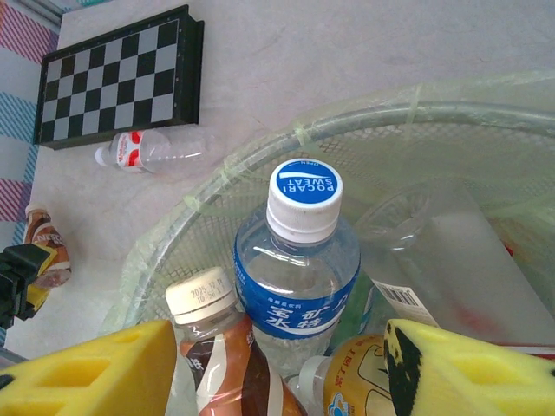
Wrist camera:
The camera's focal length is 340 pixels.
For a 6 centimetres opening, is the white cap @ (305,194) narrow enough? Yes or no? Yes.
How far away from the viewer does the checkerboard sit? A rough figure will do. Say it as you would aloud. Fifty-five centimetres.
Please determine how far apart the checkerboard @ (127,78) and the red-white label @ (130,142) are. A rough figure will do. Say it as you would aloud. Thirteen centimetres.
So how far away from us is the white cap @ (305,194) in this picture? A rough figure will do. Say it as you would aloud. Thirteen centimetres.
